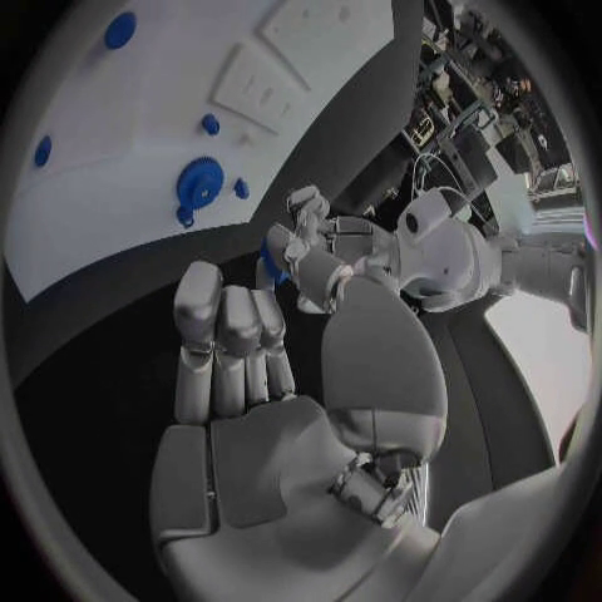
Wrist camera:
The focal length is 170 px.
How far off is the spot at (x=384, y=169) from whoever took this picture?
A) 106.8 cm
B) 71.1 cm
A) 106.8 cm

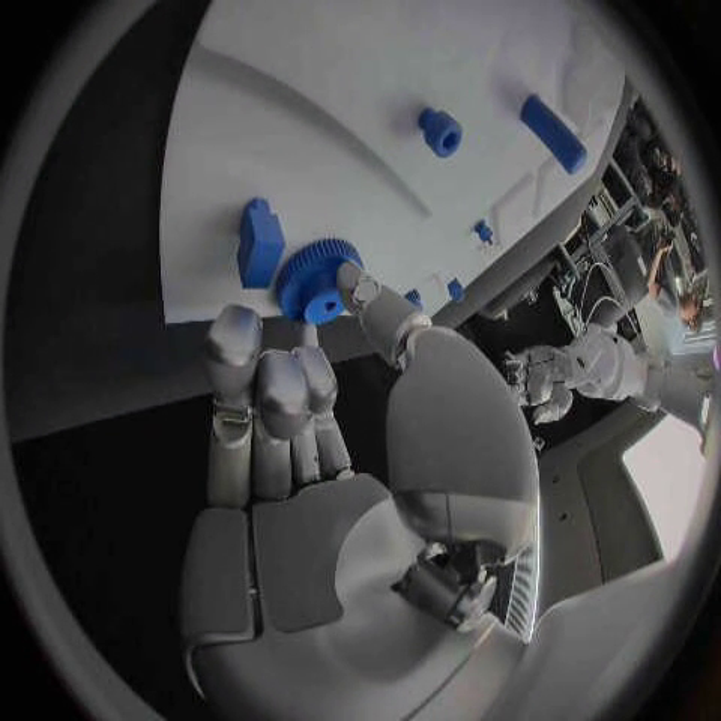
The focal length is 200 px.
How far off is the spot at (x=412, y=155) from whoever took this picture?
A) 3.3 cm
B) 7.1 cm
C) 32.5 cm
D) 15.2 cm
B) 7.1 cm

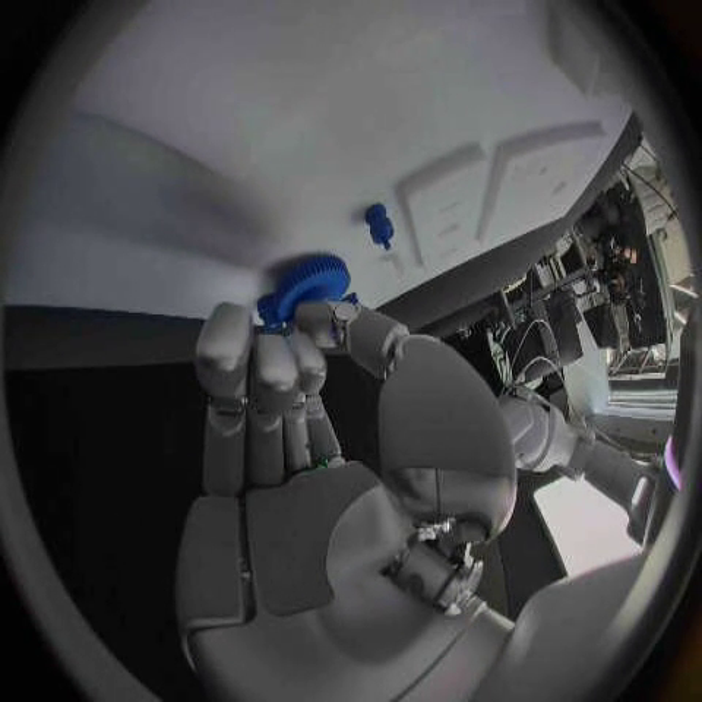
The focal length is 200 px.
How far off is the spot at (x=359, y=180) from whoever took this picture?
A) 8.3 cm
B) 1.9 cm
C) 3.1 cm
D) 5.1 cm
A) 8.3 cm

